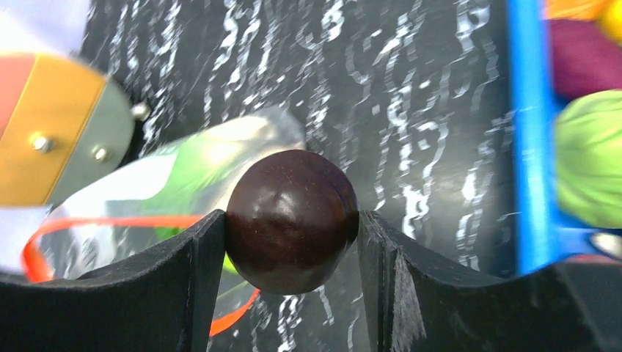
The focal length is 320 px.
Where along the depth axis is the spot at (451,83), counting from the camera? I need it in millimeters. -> I'd say 339 mm.
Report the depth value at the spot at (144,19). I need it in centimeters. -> That's 57.3 cm.
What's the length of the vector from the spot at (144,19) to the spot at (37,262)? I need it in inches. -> Approximately 20.1 in.
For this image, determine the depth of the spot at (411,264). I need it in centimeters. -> Its depth is about 7.9 cm.
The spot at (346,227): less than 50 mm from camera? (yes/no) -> no
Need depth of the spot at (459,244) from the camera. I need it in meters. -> 0.320 m, roughly.
